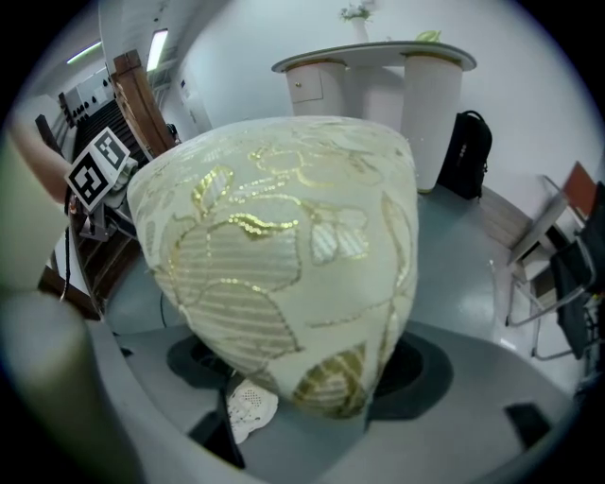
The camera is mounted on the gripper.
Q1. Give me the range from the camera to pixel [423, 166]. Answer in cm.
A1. 59.0 centimetres

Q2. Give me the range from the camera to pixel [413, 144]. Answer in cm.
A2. 54.8 centimetres

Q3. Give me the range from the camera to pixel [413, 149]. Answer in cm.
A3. 56.7 centimetres

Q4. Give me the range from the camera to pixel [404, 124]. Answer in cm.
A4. 53.1 centimetres

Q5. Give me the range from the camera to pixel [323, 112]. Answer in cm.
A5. 78.2 centimetres

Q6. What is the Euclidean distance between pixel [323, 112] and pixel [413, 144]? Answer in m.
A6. 0.627 metres

